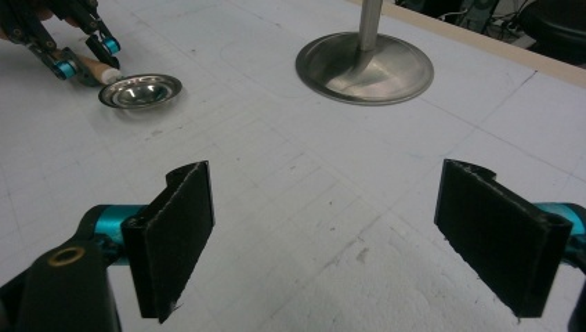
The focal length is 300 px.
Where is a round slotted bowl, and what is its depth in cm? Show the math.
Pixel: (140, 90)
Opposite edges: (98, 94), (181, 88)
Size in the image = √((181 − 98)² + (94 − 88)²) = 83 px
True size ≈ 7.6 cm
Distance from the camera = focal length × true size ÷ size in the image = 300 × 7.6 ÷ 83 = 27.5 cm
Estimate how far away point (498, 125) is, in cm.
25.6
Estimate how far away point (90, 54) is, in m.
0.36
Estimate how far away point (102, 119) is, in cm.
27.7
